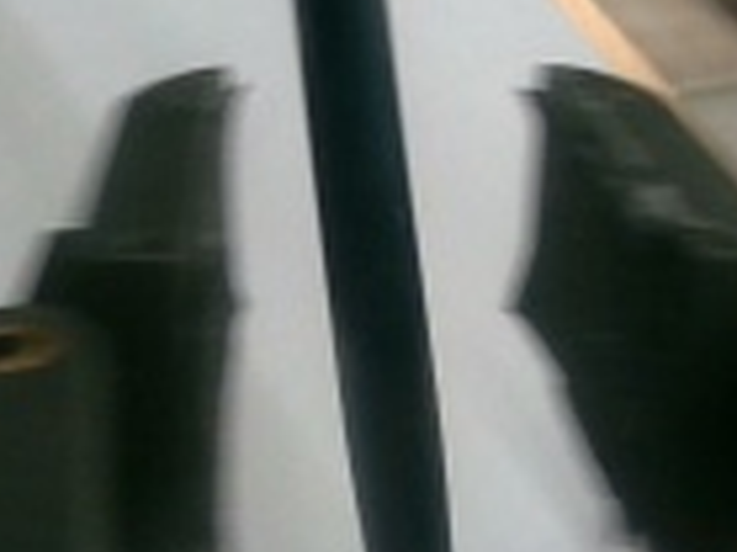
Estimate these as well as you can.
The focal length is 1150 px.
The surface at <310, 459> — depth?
218 millimeters

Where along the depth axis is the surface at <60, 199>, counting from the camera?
219 millimeters

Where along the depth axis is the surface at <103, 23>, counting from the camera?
261 millimeters

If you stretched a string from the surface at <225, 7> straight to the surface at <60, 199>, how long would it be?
99 millimeters

